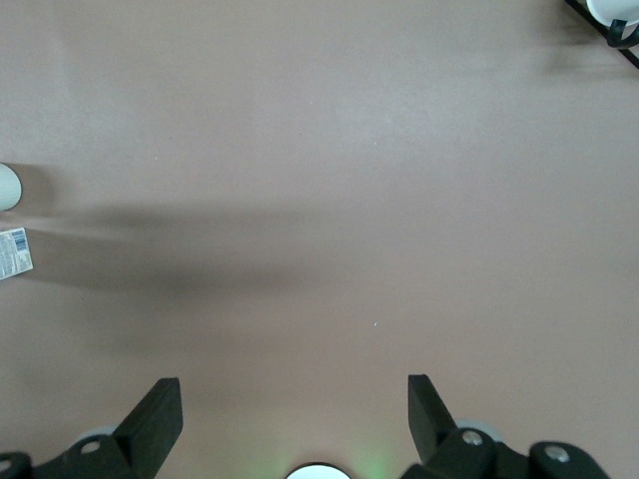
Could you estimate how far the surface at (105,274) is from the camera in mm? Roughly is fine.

About 639 mm

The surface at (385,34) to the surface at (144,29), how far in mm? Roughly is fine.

About 349 mm

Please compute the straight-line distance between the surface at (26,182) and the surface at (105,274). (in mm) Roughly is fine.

About 189 mm

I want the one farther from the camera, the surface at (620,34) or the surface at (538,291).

The surface at (538,291)

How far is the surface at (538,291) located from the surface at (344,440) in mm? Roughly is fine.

About 422 mm

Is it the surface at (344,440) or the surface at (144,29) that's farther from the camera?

The surface at (344,440)

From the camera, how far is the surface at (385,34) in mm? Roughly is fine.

About 547 mm

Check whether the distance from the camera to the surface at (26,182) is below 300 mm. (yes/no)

No

